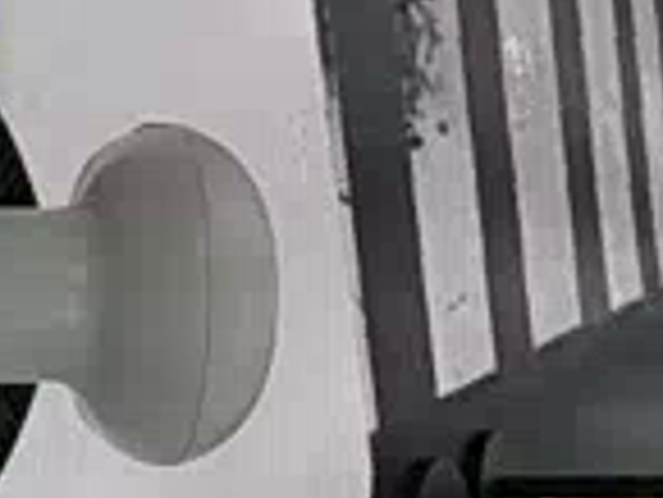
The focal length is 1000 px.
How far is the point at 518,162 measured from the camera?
311.6 cm

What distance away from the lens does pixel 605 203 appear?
3.985 meters

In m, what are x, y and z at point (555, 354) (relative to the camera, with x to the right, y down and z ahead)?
(0.736, 0.348, 3.255)

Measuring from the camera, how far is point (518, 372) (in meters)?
2.957

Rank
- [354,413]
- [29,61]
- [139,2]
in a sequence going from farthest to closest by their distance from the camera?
[354,413], [139,2], [29,61]

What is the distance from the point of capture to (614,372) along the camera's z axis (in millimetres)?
3869

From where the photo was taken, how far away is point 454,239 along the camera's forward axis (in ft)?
8.631

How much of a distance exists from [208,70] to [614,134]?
154.11 inches

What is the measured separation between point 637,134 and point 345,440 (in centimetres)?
428.5

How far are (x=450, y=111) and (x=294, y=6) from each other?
2.169 meters

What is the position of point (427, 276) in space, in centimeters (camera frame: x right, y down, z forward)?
(23.7, 7.0, 245.9)

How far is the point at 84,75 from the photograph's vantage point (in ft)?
1.339

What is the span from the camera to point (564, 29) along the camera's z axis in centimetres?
367.3

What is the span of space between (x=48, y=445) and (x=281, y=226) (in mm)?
192

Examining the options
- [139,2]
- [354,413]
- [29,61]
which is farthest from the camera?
[354,413]

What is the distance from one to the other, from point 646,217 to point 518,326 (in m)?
1.832

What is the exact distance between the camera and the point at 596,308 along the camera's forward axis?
3.730 m

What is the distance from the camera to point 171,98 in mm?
456

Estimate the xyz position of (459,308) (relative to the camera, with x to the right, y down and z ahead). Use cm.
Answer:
(33.6, 15.8, 261.1)

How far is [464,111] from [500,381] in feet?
2.525

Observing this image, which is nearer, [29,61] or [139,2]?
[29,61]

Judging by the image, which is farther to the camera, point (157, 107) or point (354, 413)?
point (354, 413)
